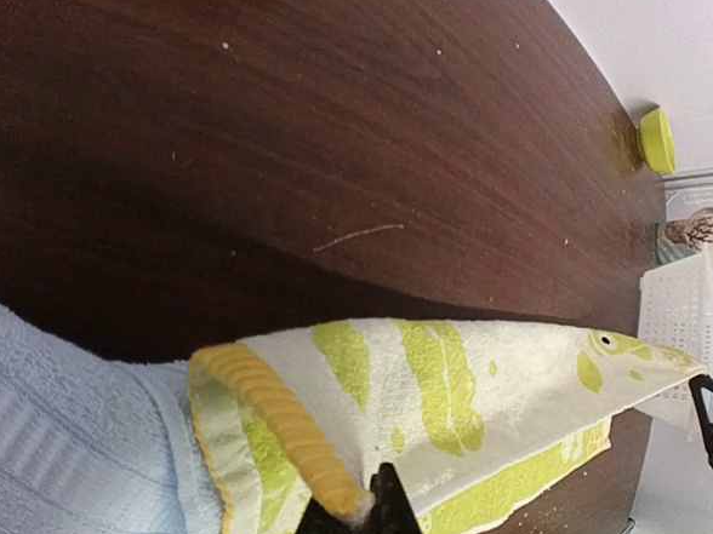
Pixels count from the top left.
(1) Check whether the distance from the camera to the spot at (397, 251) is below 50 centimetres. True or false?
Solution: True
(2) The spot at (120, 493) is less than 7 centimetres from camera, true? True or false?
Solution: False
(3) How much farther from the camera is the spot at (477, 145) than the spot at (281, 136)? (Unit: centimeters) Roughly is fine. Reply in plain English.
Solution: Roughly 8 centimetres farther from the camera.
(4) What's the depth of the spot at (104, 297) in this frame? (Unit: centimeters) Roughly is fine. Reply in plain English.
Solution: Looks like 12 centimetres.
